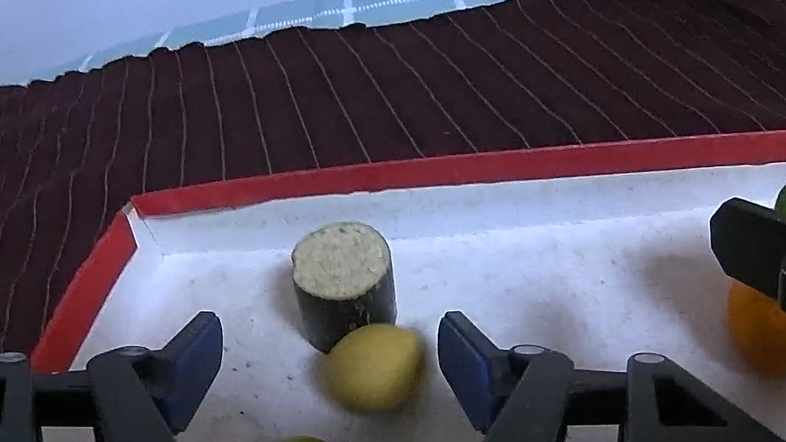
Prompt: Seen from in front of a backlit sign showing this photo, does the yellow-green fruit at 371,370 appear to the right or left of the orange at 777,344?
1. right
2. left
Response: 2

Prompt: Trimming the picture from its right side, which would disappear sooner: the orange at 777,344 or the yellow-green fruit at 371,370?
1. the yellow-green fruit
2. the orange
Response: 2

